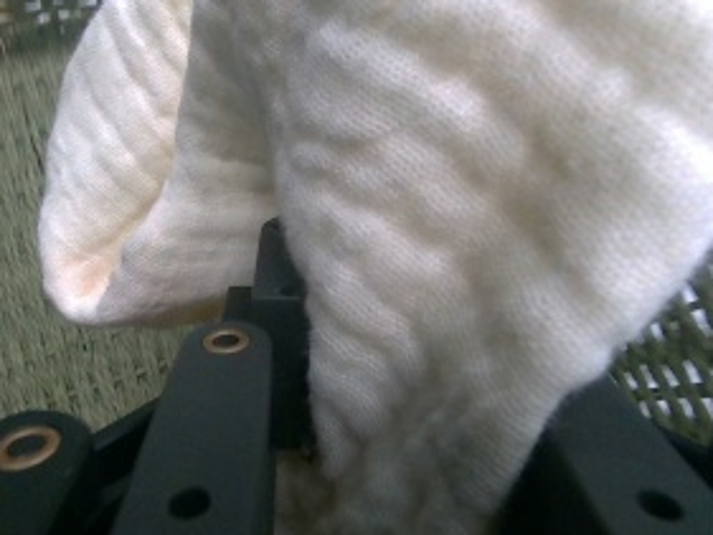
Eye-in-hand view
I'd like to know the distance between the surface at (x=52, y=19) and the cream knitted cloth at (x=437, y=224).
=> Roughly 28.2 cm.
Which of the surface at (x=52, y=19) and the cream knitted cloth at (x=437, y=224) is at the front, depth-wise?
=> The cream knitted cloth at (x=437, y=224) is nearer.
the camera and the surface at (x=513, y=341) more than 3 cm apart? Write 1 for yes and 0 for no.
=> 1
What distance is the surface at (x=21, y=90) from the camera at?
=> 25.8 cm or so.
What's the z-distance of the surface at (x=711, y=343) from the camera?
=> Depth: 17.8 cm.
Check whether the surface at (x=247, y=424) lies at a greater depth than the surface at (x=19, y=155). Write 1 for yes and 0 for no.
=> 0
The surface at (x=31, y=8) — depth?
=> Looks like 25.7 cm.
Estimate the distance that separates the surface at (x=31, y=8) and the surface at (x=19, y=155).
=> Somewhere around 7.4 cm.
